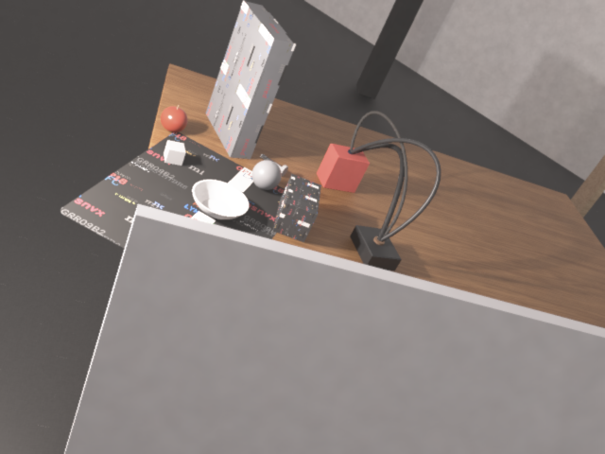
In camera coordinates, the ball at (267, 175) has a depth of 4.7 feet.
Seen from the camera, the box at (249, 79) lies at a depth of 4.8 feet.
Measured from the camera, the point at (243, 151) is 5.0 feet away.
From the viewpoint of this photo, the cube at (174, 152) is 4.6 feet away.
